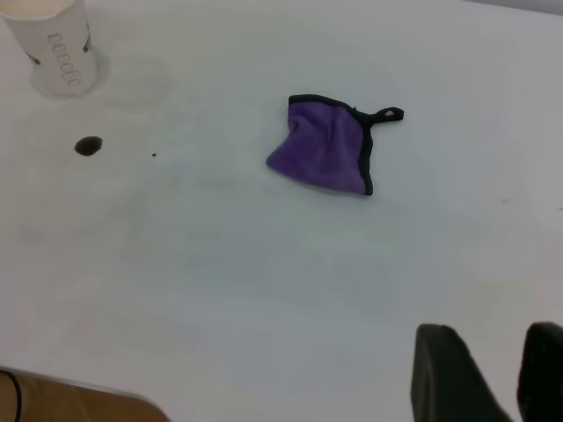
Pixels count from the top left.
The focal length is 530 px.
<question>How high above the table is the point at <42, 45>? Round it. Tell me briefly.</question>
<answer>Its height is 8 centimetres.</answer>
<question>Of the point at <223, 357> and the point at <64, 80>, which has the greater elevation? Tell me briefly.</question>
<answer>The point at <64, 80> is higher.</answer>
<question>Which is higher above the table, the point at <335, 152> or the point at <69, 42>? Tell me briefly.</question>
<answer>It's the point at <69, 42>.</answer>
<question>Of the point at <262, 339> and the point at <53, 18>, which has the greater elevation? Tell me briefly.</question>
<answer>It's the point at <53, 18>.</answer>
